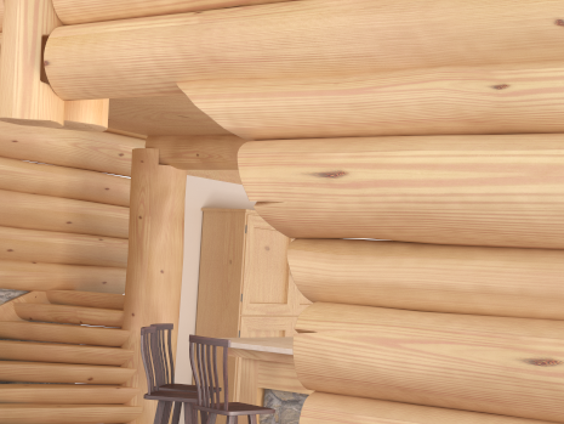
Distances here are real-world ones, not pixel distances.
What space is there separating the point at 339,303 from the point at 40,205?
21.0 ft

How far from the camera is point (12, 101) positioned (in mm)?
6723

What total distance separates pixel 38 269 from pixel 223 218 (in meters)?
1.97

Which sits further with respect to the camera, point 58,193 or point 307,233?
point 58,193

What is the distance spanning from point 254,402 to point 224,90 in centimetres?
266

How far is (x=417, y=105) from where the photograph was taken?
16.9 ft

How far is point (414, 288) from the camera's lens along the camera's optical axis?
5108 millimetres

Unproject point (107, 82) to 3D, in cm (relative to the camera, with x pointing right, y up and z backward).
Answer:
(-102, 75, -646)

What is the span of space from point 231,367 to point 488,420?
641cm

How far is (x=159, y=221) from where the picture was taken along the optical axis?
10667 mm

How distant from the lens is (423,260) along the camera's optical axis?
512cm

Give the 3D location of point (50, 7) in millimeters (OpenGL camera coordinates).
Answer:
(-1404, 1231, -6791)

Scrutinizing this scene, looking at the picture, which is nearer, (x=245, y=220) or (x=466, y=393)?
(x=466, y=393)

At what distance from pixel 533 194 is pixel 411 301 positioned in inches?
34.0

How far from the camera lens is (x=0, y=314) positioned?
10932 millimetres

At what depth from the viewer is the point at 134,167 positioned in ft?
35.4

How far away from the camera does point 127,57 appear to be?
6279mm

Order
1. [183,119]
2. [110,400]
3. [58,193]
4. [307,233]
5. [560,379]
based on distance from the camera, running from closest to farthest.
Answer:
1. [560,379]
2. [307,233]
3. [183,119]
4. [110,400]
5. [58,193]

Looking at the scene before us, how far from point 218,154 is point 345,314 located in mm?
5144

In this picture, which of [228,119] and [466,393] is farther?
[228,119]

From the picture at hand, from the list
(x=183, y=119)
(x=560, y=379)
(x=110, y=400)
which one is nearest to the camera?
(x=560, y=379)

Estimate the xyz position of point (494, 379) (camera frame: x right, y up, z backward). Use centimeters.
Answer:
(94, -74, -469)

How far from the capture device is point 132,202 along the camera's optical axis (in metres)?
10.8
